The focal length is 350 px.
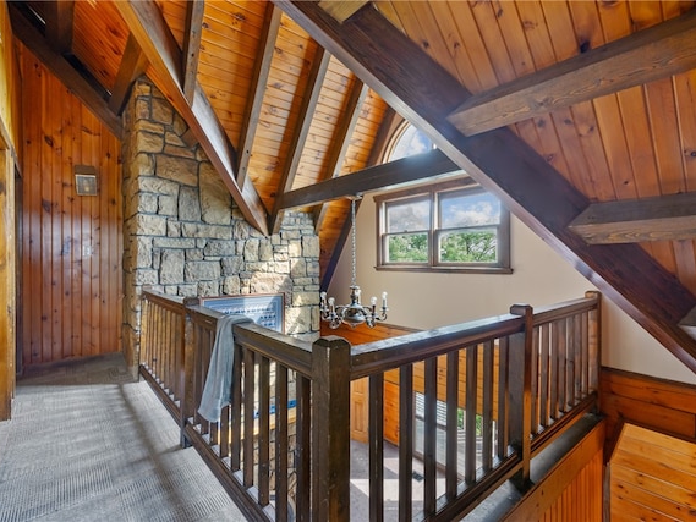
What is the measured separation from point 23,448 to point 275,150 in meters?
3.48

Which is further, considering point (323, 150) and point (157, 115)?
point (323, 150)

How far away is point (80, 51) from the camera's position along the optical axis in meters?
4.32

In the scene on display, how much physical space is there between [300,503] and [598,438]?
2.85 m

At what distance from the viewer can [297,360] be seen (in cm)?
127

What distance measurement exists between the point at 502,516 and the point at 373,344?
1235 millimetres

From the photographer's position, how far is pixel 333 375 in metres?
1.12

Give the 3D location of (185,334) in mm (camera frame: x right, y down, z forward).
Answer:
(-1029, 466, 2273)

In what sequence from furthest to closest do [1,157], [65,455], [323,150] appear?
[323,150]
[1,157]
[65,455]

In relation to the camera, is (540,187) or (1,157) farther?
(1,157)

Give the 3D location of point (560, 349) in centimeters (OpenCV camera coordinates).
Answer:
(161, 66, 261)

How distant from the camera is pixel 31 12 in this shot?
4.07 meters

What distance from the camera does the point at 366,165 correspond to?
17.7ft

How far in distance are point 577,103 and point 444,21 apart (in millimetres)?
610

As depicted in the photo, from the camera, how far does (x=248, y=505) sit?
158 cm

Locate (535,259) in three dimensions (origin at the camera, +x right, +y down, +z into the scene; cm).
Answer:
(198, -1, 367)

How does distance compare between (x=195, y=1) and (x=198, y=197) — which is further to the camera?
(x=198, y=197)

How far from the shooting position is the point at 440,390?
4493 millimetres

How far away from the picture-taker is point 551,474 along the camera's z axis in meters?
2.12

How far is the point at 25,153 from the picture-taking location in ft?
13.3

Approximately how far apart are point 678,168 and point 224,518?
7.91ft

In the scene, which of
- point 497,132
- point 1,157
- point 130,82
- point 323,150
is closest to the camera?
point 497,132

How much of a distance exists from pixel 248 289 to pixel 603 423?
4.05 m
